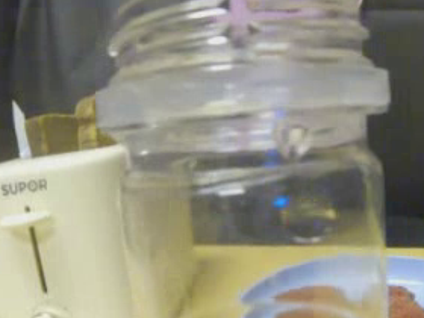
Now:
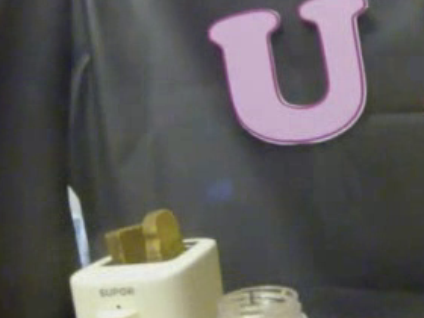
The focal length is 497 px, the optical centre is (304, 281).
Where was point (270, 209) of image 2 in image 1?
hidden
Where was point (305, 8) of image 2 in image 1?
out of view
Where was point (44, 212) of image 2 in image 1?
out of view
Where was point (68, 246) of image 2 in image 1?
hidden
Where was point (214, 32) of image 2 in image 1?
out of view
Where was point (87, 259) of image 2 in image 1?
hidden
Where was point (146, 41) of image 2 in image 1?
out of view
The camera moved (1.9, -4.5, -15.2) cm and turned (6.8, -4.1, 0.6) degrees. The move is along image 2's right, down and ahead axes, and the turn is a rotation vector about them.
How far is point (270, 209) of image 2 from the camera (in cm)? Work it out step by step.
Match in image 1: hidden, so can't triangulate
Depth by eye ~ 90.9 cm
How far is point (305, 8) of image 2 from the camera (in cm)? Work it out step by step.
Match in image 1: out of view, so can't triangulate
Depth by eye ~ 79.5 cm
